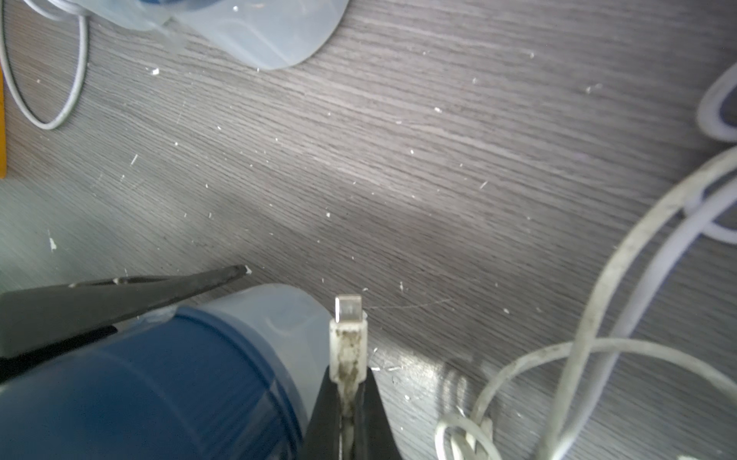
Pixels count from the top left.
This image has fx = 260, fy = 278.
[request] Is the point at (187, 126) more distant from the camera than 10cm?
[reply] yes
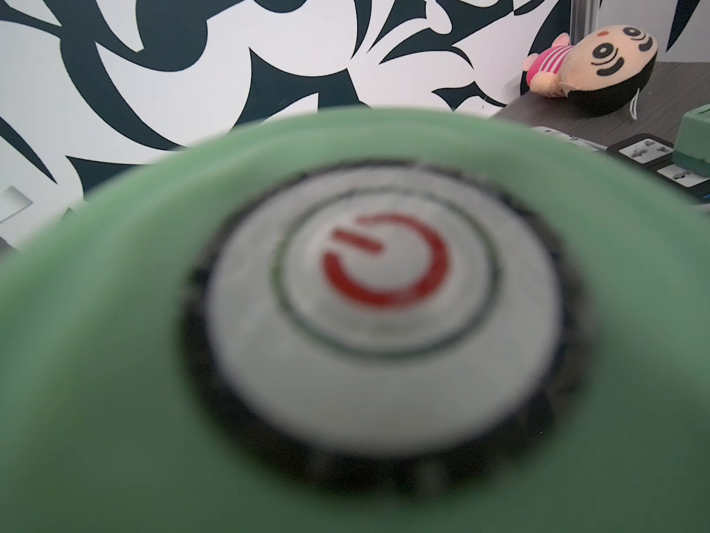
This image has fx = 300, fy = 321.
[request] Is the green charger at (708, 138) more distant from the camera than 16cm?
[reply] yes
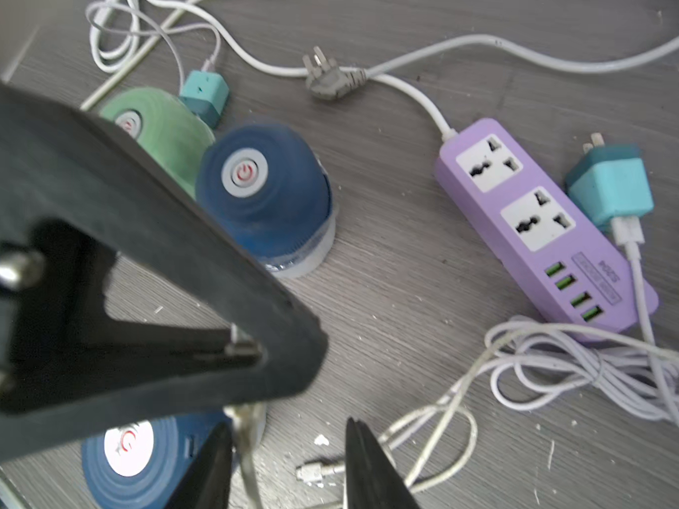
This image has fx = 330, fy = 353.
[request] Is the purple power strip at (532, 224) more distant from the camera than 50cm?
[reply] no
